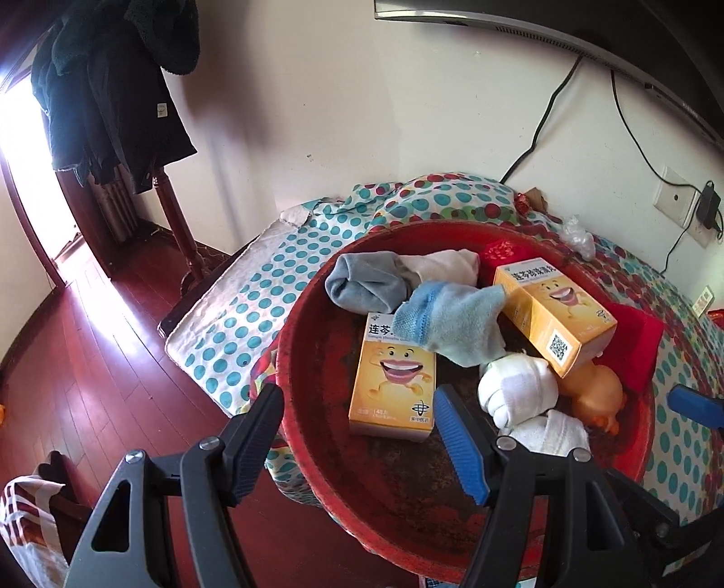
Question: For pixel (x=218, y=413) and pixel (x=340, y=312), whose distance to the camera is larger?
Answer: pixel (x=218, y=413)

Question: Check whether the distance from the camera to pixel (x=461, y=410) exceeds 20 centimeters.
Answer: no

Question: pixel (x=147, y=167) vs pixel (x=451, y=95), which is further away
Answer: pixel (x=147, y=167)

